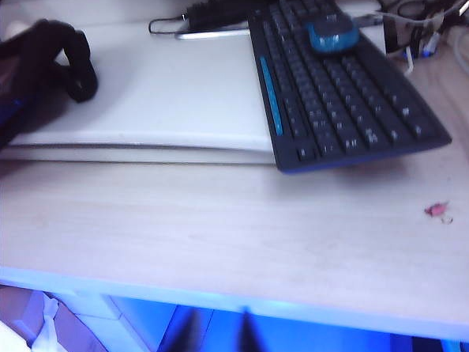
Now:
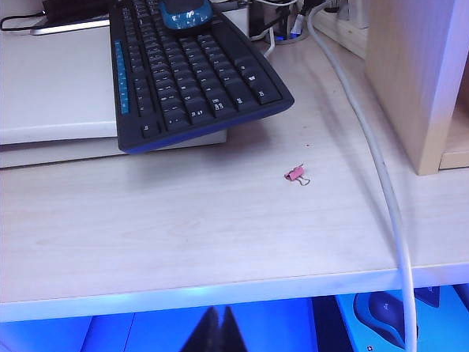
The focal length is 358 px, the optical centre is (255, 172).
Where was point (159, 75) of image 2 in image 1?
[308, 98]
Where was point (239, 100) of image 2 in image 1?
[394, 134]
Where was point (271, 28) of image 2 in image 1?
[407, 48]
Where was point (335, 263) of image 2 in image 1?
out of view
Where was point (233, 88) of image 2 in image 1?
[385, 120]
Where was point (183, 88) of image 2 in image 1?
[334, 115]
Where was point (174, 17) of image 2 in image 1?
[321, 41]
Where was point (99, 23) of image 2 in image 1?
[237, 32]
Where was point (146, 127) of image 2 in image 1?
[303, 152]
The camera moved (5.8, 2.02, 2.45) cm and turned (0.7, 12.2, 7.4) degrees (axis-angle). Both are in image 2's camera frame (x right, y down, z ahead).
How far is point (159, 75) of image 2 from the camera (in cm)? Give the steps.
Match in image 1: (308, 98)
Lens distortion: small
Without the rotation = (308, 98) rotated by (-0.7, -12.2, -7.4) degrees = (222, 102)
Shift in x = 222 - 159 = 63 px
Pixels from centre = 222 - 255 = -33 px
Depth = (focal length * move right - pixels from centre * move ahead) / shift = (358 * 5.8 - (-33) * 2.45) / 63 = (2076.4 - (-80.85)) / 63 = 2157.25 / 63 = 34.2 cm
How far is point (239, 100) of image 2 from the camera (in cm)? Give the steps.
Match in image 1: (394, 134)
Lens distortion: small
Without the rotation = (394, 134) rotated by (-0.7, -12.2, -7.4) degrees = (307, 129)
Shift in x = 307 - 239 = 68 px
Pixels from centre = 307 - 255 = 52 px
Depth = (focal length * move right - pixels from centre * move ahead) / shift = (358 * 5.8 - 52 * 2.45) / 68 = (2076.4 - 127.4) / 68 = 1949 / 68 = 28.7 cm
